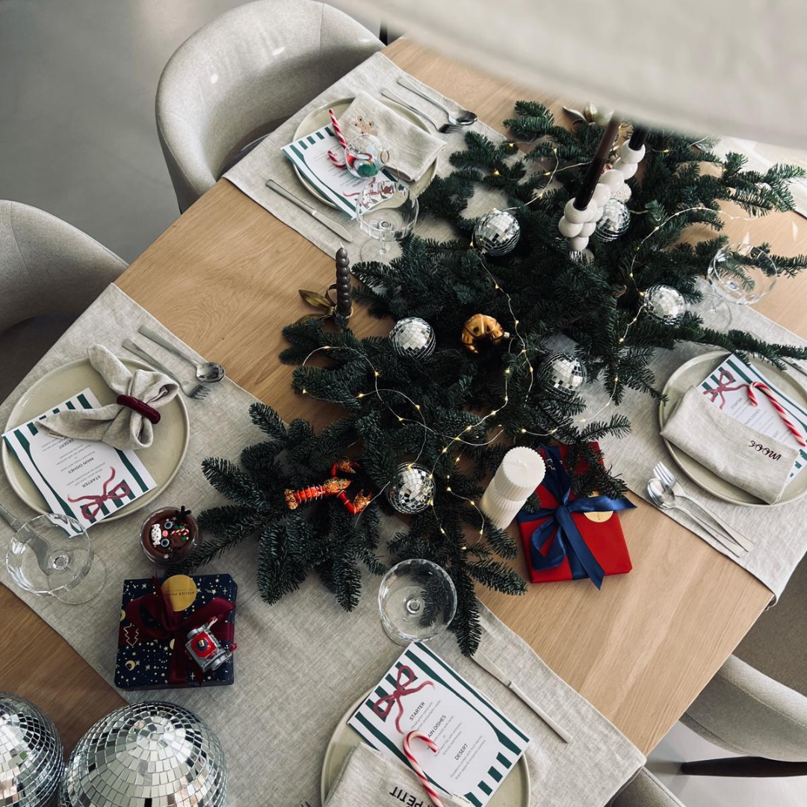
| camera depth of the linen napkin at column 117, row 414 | 1.61 meters |
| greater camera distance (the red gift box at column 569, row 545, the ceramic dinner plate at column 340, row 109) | the ceramic dinner plate |
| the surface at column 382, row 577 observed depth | 1.56 meters |
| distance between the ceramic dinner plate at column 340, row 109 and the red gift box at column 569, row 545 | 0.91 meters |
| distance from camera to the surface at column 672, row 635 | 1.56 meters |
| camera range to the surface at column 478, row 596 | 1.56 meters |
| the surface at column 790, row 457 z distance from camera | 1.67 meters |
